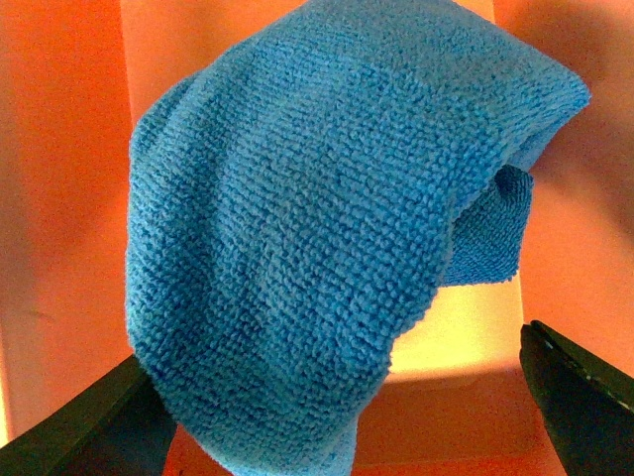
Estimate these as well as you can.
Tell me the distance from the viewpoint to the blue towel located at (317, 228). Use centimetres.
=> 7.0 cm
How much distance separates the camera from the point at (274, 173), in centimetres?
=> 7.5 cm
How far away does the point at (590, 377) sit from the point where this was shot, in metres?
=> 0.076 m
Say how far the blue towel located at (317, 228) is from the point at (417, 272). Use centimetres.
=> 1.9 cm
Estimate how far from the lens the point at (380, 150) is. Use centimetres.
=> 7.3 cm
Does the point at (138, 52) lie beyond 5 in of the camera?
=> yes
